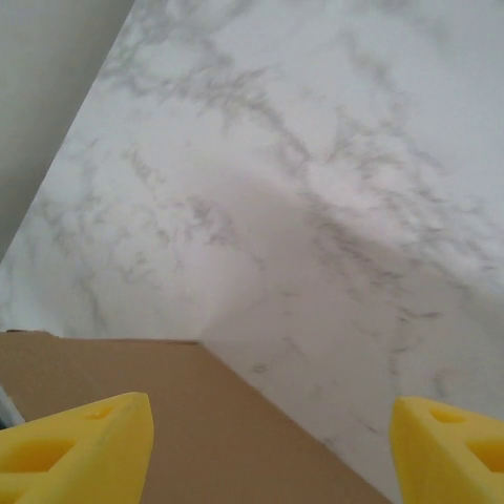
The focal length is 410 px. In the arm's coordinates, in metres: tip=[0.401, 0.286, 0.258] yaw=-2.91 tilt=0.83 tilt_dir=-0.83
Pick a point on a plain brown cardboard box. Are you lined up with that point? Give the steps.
Plain brown cardboard box: pixel (225, 448)
Going straight down, the gripper lands at: (432, 384)
Error right in the picture ≈ -0.113 m
Error up in the picture ≈ -0.038 m
Picture right, in the arm's axes = (cos(yaw), sin(yaw)) = (cos(-2.91), sin(-2.91)) = (-0.973, -0.230)
Picture up, in the arm's axes = (-sin(yaw), cos(yaw)) = (0.230, -0.973)
Move = error right · picture right + error up · picture up = -0.113 · (-0.973, -0.230) + (-0.038) · (0.230, -0.973) = (0.101, 0.063) m
Target = tip + move = (0.401, 0.286) + (0.101, 0.063) = (0.502, 0.349) m
Distance to move = √(0.101² + 0.063²) = 0.119 m
Lined up (within 0.02 m)? 0.119 ≥ 0.02, so no
